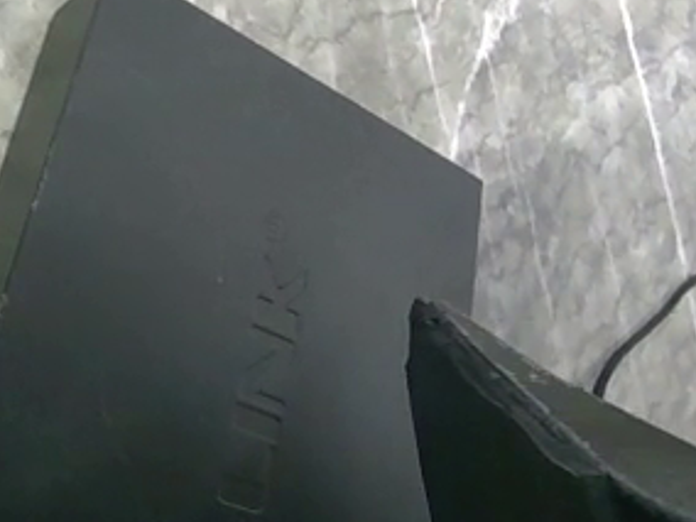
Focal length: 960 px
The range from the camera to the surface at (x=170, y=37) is 6.6 in.
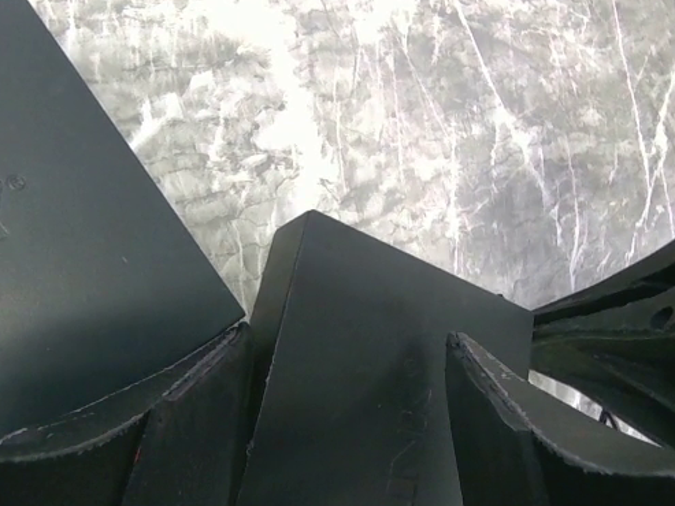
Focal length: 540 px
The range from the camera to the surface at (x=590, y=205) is 10.9 in.
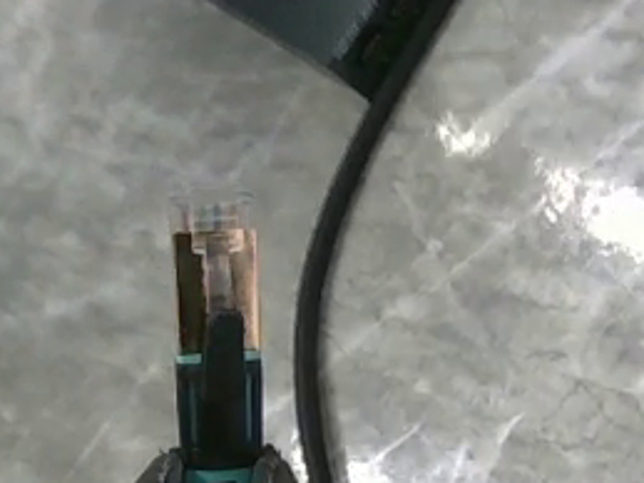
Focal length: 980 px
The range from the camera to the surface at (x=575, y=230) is 9.6 in.
